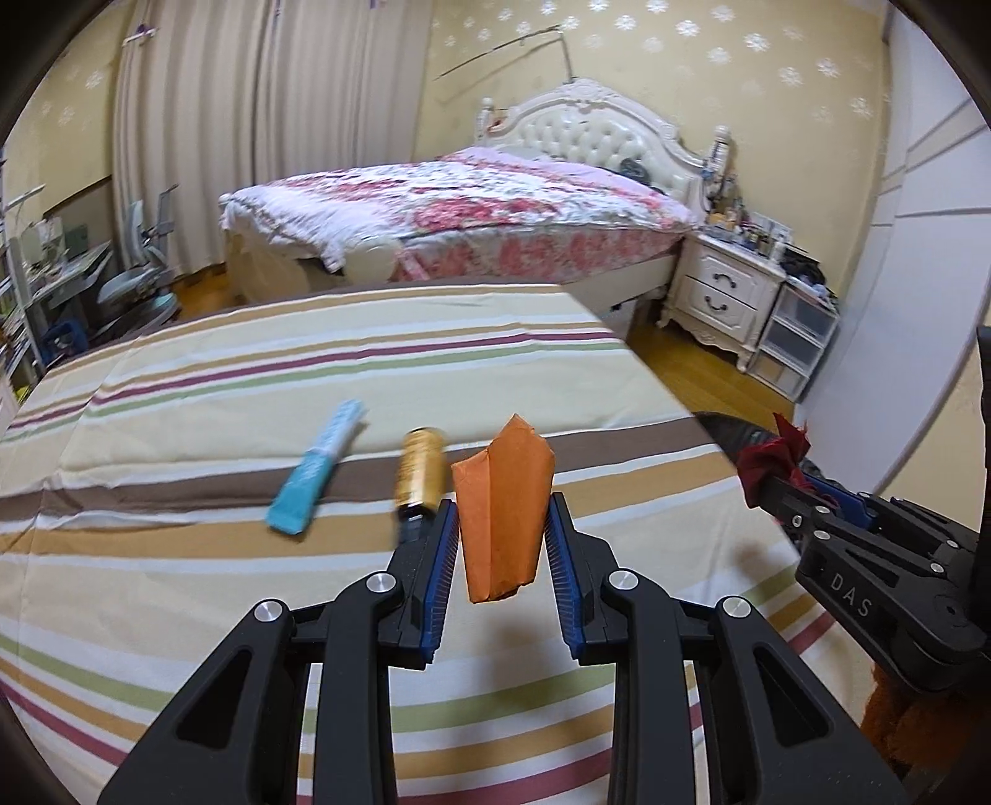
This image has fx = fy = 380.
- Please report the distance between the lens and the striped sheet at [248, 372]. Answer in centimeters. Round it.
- 27 centimeters
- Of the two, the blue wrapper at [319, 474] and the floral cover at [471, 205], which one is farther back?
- the floral cover
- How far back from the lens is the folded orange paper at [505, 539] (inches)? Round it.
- 4 inches
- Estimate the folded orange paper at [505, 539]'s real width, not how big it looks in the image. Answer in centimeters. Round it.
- 3 centimeters
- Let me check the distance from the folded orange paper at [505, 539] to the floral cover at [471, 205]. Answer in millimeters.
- 858 millimeters
